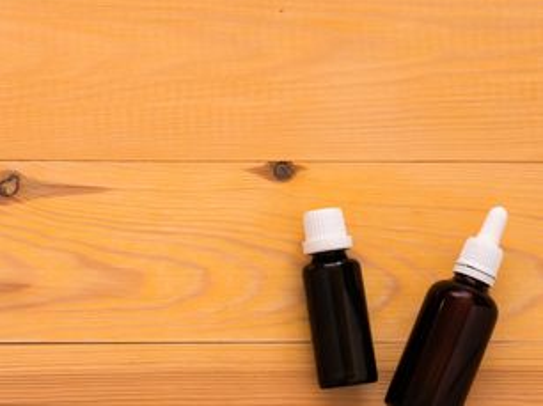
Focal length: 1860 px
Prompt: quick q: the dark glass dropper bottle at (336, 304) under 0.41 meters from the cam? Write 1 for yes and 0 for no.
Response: 0

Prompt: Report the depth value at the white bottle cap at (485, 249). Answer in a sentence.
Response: Seen from the camera, the white bottle cap at (485, 249) lies at a depth of 0.900 meters.

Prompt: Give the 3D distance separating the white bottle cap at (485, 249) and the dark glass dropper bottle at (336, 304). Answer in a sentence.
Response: The distance of the white bottle cap at (485, 249) from the dark glass dropper bottle at (336, 304) is about 0.077 meters.

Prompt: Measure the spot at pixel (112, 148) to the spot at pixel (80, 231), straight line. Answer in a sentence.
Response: The spot at pixel (112, 148) and the spot at pixel (80, 231) sit about 0.045 meters from each other.

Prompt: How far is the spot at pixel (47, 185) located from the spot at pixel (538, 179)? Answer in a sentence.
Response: A string stretched from the spot at pixel (47, 185) to the spot at pixel (538, 179) would measure 0.249 meters.

